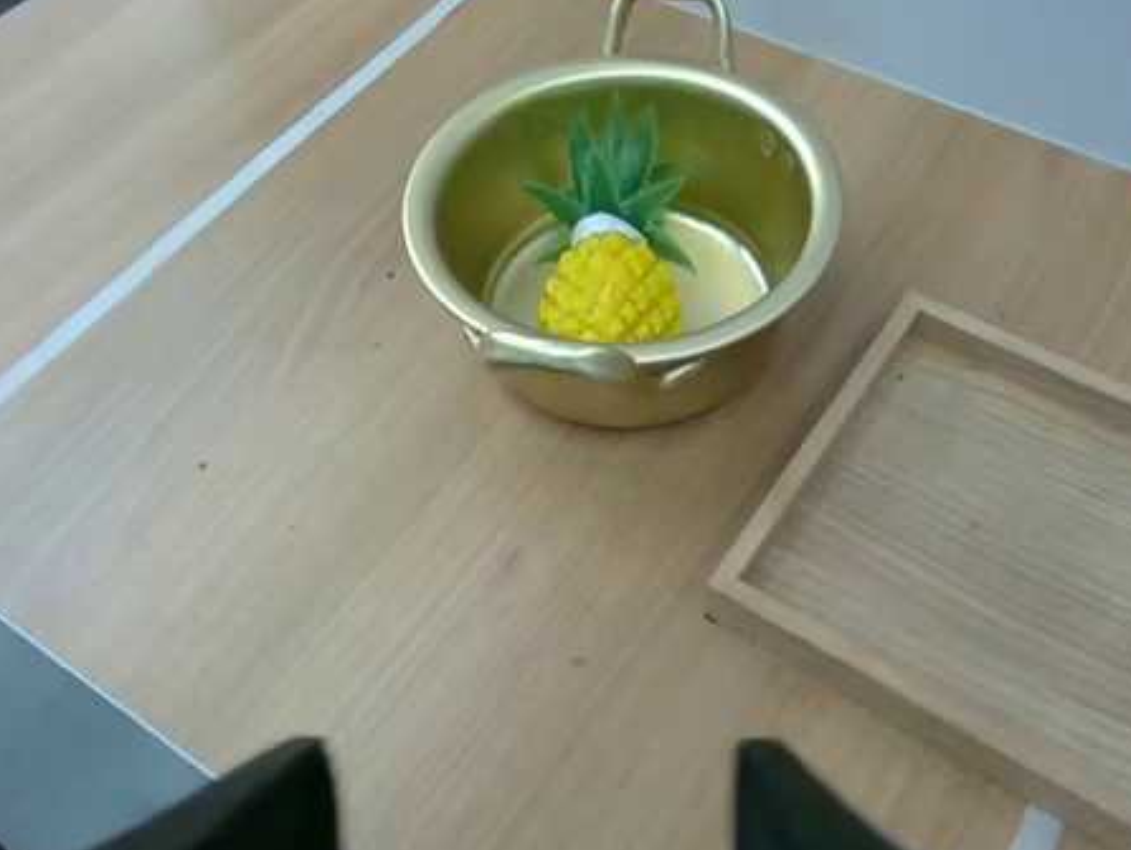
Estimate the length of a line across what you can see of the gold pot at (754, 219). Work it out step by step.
Actual size ≈ 15.6 cm
Edges: (525, 76), (751, 379)
Size in the image = √((751 − 525)² + (379 − 76)²) = 378 px
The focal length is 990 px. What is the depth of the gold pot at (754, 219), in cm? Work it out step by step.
Distance from the camera = focal length × actual size / size in the image = 990 × 15.6 / 378 = 40.9 cm
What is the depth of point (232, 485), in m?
0.392
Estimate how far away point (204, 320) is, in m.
0.437
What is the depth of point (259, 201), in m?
0.474
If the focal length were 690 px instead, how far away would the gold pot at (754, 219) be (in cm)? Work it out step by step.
Distance from the camera = focal length × actual size / size in the image = 690 × 15.6 / 378 = 28.5 cm
